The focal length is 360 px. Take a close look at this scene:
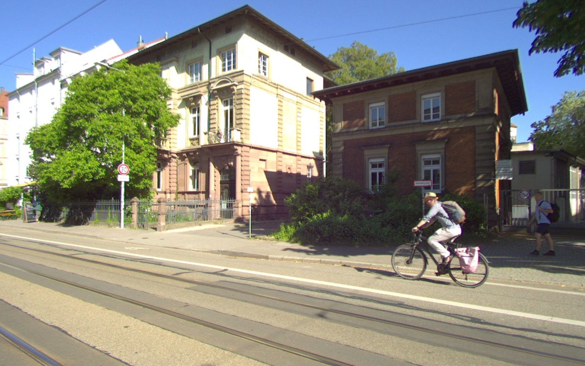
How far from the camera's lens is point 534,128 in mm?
62036

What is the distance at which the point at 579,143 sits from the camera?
5106 centimetres

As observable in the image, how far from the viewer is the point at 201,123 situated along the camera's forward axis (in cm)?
2509

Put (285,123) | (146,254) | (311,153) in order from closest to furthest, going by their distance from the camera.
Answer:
(146,254) → (285,123) → (311,153)

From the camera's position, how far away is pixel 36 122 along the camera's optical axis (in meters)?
41.7

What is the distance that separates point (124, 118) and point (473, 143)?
58.7 feet

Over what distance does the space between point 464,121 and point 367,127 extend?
4.55 metres

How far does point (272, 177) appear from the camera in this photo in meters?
25.1

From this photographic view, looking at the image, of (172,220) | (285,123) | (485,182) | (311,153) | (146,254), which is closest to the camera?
(146,254)

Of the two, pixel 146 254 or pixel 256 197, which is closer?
pixel 146 254

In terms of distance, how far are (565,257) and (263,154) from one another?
17.4 m

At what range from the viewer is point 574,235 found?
47.1 feet

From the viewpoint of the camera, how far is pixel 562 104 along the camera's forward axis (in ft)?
189

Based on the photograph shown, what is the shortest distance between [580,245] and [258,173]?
54.8 ft

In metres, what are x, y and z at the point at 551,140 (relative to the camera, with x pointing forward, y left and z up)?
(57.71, -39.75, 6.39)

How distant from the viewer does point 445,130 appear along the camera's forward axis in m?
16.7

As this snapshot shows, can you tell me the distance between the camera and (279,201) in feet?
83.7

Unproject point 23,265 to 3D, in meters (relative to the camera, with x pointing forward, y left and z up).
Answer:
(8.47, 6.66, -1.98)

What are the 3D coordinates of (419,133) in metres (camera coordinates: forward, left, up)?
(17.38, -5.99, 2.25)

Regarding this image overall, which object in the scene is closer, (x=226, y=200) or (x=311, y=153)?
(x=226, y=200)

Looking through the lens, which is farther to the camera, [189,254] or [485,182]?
[485,182]

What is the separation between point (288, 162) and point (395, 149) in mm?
10284

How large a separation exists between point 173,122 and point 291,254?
49.4 ft
